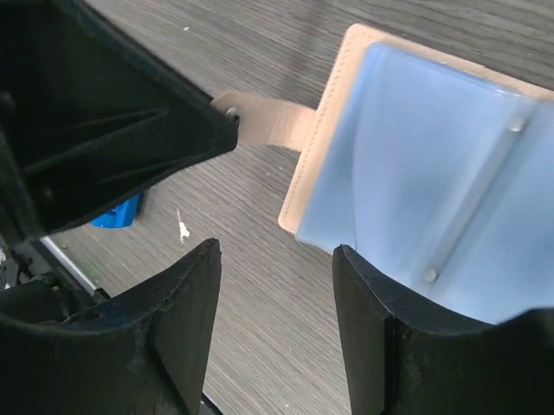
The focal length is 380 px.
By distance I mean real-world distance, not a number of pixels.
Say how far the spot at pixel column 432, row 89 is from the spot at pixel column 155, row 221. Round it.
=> Around 20 centimetres.
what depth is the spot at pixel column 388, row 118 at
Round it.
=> Around 16 centimetres.
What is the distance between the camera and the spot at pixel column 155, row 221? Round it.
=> Around 27 centimetres.
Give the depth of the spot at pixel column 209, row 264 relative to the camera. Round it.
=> Around 13 centimetres.
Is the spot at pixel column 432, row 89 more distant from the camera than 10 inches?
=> No.
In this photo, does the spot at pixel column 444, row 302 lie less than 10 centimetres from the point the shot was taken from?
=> No.
